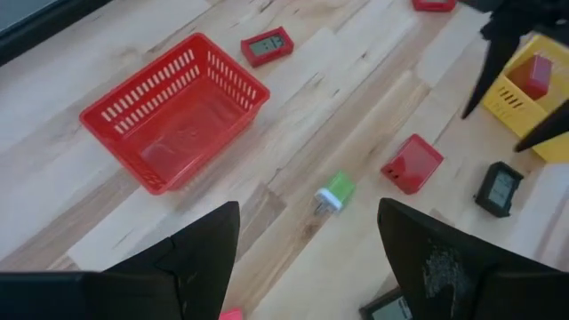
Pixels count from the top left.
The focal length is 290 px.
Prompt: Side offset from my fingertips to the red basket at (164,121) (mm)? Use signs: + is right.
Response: -153

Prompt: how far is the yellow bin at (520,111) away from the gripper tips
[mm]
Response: 389

